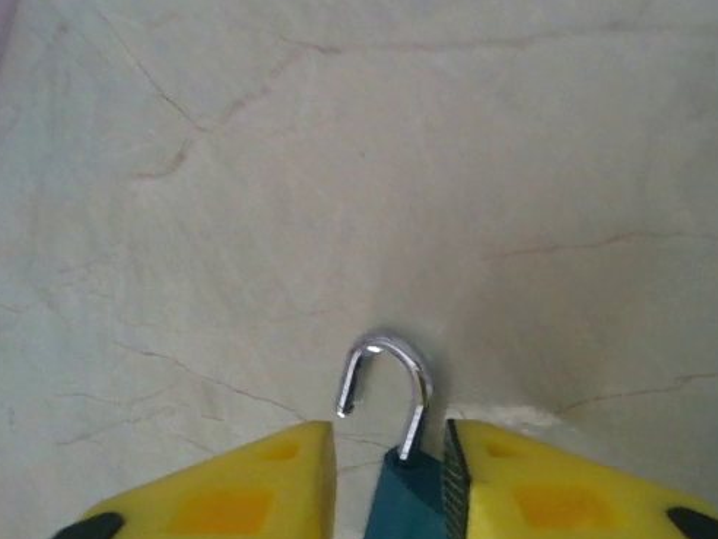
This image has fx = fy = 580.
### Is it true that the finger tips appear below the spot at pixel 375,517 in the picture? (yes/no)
no

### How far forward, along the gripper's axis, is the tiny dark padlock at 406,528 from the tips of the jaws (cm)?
0.6 cm

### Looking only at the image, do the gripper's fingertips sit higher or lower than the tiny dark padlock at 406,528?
higher

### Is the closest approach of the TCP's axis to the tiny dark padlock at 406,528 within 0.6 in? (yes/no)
no

